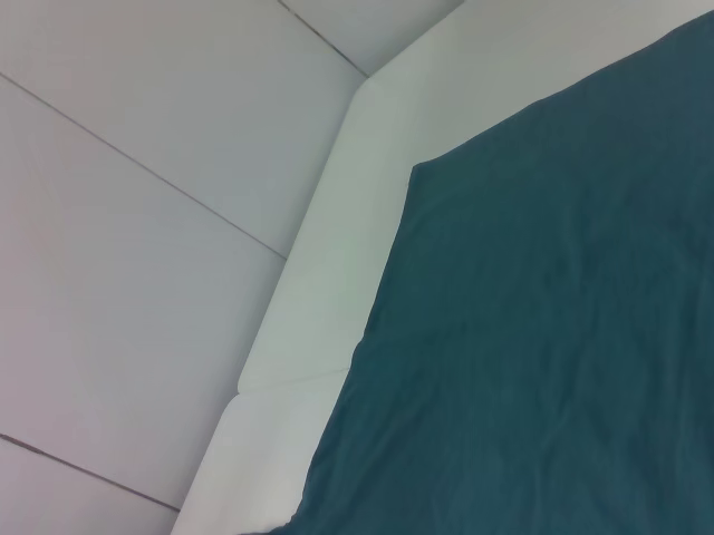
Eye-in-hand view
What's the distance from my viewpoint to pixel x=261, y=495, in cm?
about 68.3 centimeters
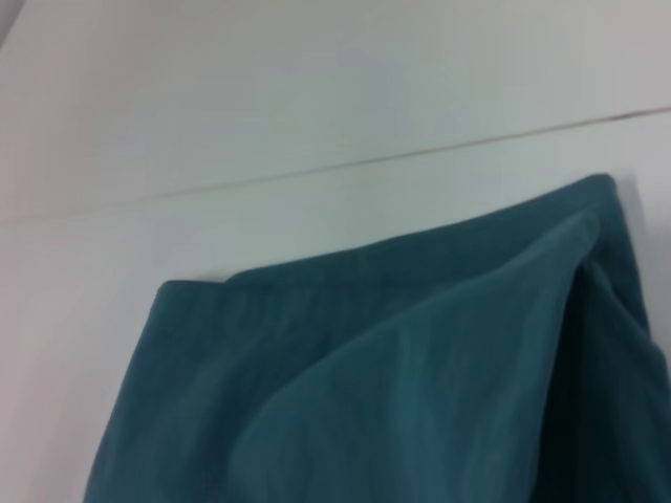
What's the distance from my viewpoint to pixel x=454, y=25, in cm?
about 38.3 centimeters
